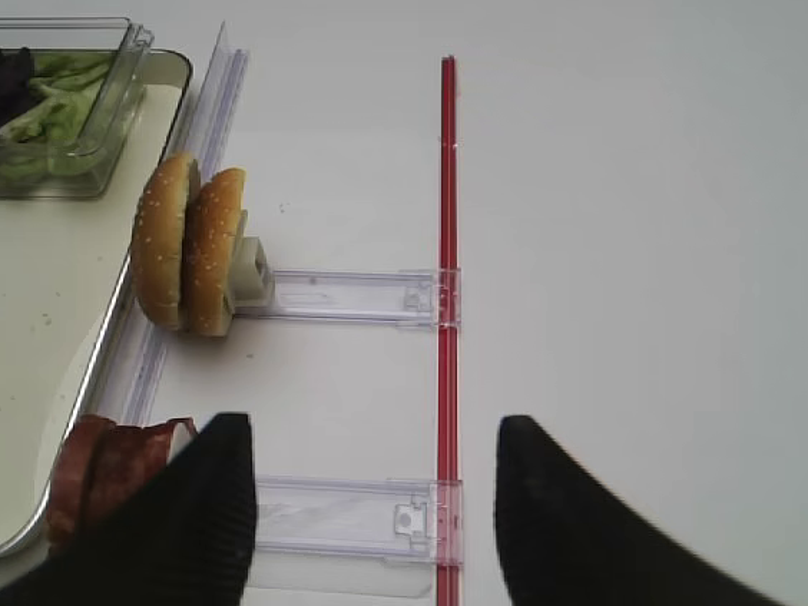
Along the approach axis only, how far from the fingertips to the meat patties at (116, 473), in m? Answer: 0.144 m
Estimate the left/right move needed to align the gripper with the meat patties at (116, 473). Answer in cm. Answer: Left: 10.7 cm
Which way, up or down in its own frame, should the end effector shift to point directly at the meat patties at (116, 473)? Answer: Down
